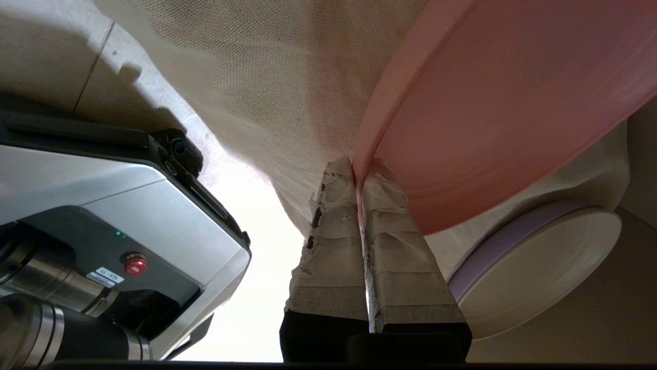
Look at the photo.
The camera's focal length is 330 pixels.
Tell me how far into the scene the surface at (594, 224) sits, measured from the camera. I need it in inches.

12.2 inches

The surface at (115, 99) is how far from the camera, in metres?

0.535 metres

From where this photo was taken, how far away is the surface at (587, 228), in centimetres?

32.0 centimetres

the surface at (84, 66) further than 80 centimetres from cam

no

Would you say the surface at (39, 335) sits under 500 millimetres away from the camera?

yes

